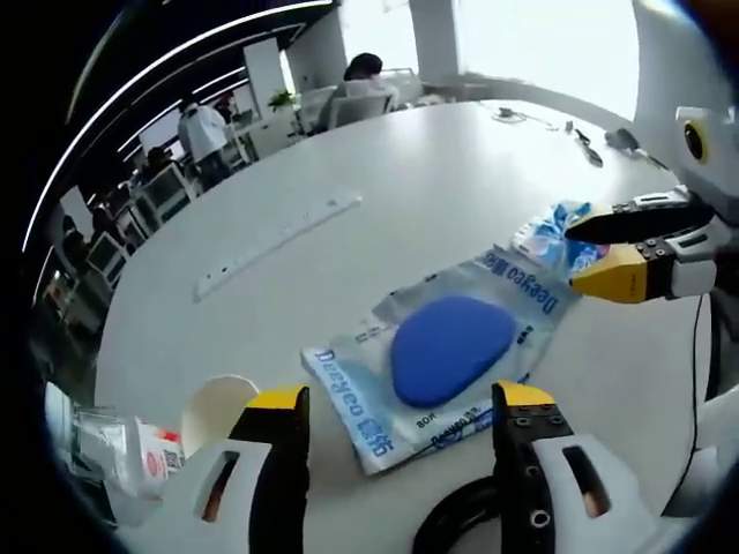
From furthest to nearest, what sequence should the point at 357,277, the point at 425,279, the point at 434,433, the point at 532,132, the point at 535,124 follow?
1. the point at 535,124
2. the point at 532,132
3. the point at 357,277
4. the point at 425,279
5. the point at 434,433

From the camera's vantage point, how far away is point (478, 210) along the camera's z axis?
31.3 centimetres

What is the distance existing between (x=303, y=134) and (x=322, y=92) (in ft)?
1.940

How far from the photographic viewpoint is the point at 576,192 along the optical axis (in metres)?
0.332

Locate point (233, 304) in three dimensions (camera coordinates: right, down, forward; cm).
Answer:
(-20.0, 2.5, 26.0)

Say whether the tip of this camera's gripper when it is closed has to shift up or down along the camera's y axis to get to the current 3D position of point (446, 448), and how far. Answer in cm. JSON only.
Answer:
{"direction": "down", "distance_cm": 6.6}

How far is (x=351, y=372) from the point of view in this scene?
0.577ft

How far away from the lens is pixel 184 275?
0.326 meters

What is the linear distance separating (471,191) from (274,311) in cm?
32.5

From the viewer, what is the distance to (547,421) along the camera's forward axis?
6.8cm

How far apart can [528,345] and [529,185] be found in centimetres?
31.1

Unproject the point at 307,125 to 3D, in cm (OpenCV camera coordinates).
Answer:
(-102.8, -191.8, 236.2)

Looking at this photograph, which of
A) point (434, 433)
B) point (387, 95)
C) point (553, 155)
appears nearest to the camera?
point (434, 433)

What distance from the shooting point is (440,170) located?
408 millimetres

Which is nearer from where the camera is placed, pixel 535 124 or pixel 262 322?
pixel 262 322

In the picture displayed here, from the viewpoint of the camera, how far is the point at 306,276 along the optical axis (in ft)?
0.892

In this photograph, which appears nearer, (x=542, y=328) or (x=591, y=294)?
(x=591, y=294)

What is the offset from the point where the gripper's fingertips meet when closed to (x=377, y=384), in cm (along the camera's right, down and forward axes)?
(-0.9, 2.4, 4.7)

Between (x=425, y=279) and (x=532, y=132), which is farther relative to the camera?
(x=532, y=132)

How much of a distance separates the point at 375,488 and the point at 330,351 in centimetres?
11.3

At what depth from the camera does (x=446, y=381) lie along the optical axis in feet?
0.543

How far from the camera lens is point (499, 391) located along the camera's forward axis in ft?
0.316

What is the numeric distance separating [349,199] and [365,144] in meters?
0.302

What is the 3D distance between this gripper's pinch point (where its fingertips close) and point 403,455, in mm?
63

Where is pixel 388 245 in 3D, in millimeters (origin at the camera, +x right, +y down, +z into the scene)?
(-5, -46, 286)

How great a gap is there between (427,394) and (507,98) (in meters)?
2.423

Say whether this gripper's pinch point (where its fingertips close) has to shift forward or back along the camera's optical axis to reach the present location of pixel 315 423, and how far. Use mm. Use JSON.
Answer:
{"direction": "forward", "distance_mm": 41}
